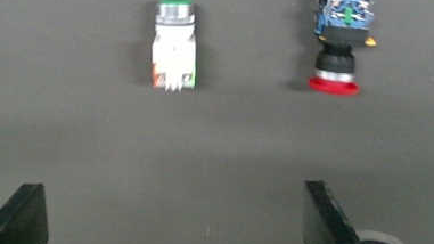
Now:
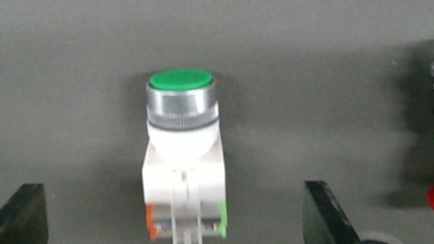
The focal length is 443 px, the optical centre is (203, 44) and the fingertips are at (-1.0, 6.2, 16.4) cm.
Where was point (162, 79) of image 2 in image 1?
[165, 0]
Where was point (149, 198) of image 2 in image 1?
[155, 60]
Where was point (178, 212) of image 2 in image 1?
[170, 69]
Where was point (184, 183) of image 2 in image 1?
[174, 52]
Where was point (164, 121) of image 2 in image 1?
[165, 20]
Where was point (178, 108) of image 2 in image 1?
[173, 13]
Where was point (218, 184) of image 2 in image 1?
[192, 55]
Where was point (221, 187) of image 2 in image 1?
[193, 56]
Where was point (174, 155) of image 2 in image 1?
[170, 38]
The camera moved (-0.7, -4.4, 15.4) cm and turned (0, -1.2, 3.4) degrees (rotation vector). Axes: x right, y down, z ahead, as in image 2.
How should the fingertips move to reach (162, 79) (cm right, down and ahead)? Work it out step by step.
Match in image 1: (165, 0)
Lens distortion: small
Corrected for the turn = (165, 0) rotated by (0, 1.2, -3.4) degrees = (172, 2)
Shift in y = 2 - 79 = -77 px
Pixels from centre = 2 - 44 = -42 px
Depth = (focal length * move down - pixels from centre * move ahead) / shift = (443 * (-4.4) - (-42) * 15.4) / (-77) = (-1949.2 - (-646.8)) / (-77) = -1302.4 / (-77) = 16.9 cm
Right of the camera = (x - centre x) * depth / focal length = (162 - 203) * 16.9 / 443 = -1.6 cm
Down from the camera = (y - centre y) * depth / focal length = (79 - 44) * 16.9 / 443 = 1.3 cm
Offset = (right, down, depth) - fingertips = (-1.6, 1.3, 16.9) - (-1.0, 6.2, 16.4) = (-0.6, -4.9, 0.5) cm
Is that point where the fingertips would close? no
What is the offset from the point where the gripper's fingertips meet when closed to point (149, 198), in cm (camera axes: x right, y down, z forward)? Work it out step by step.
Match in image 1: (155, 60)
Lens distortion: small
Corrected for the turn = (155, 60) rotated by (0, 1.2, -3.4) degrees = (165, 63)
Shift in y = 63 - 198 = -135 px
Pixels from centre = 63 - 44 = 19 px
Depth = (focal length * move down - pixels from centre * move ahead) / shift = (443 * (-4.4) - 19 * 15.4) / (-135) = (-1949.2 - 292.6) / (-135) = -2241.8 / (-135) = 16.6 cm
Right of the camera = (x - centre x) * depth / focal length = (149 - 203) * 16.6 / 443 = -2.0 cm
Down from the camera = (y - centre y) * depth / focal length = (198 - 44) * 16.6 / 443 = 5.8 cm
Offset = (right, down, depth) - fingertips = (-2.0, 5.8, 16.6) - (-1.0, 6.2, 16.4) = (-1.0, -0.4, 0.2) cm
Is that point where the fingertips would close? yes
